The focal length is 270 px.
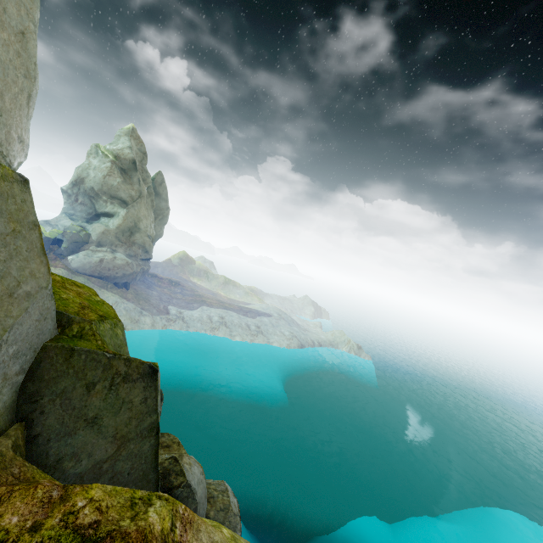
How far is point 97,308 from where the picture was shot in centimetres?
1036

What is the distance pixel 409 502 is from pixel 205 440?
89.9 feet

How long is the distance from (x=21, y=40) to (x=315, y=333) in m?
64.8

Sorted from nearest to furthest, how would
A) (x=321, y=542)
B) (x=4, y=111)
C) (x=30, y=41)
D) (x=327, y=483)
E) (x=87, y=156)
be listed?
1. (x=4, y=111)
2. (x=30, y=41)
3. (x=321, y=542)
4. (x=327, y=483)
5. (x=87, y=156)

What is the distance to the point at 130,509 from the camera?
5.60 m

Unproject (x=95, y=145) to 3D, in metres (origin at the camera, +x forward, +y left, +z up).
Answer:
(50.66, 32.85, 23.51)

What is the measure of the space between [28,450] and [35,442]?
0.19 metres

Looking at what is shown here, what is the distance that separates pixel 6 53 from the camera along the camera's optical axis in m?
9.28

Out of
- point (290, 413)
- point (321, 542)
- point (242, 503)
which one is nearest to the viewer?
point (321, 542)

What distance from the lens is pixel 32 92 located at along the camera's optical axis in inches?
434

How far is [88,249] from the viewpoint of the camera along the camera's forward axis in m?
43.0

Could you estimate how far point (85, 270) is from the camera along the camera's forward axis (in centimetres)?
4100

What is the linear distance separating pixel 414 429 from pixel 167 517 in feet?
211

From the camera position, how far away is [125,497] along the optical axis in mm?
5766

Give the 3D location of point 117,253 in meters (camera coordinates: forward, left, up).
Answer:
(45.97, 26.07, 3.09)

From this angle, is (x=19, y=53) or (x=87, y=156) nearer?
(x=19, y=53)

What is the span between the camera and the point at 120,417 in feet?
26.9

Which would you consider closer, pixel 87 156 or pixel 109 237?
pixel 109 237

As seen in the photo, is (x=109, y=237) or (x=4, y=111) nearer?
(x=4, y=111)

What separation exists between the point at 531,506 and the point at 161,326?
213ft

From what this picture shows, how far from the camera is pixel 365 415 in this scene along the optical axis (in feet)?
172

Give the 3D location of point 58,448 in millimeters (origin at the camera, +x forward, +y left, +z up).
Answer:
(7027, 5523, -4579)

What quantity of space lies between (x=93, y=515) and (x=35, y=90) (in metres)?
14.9
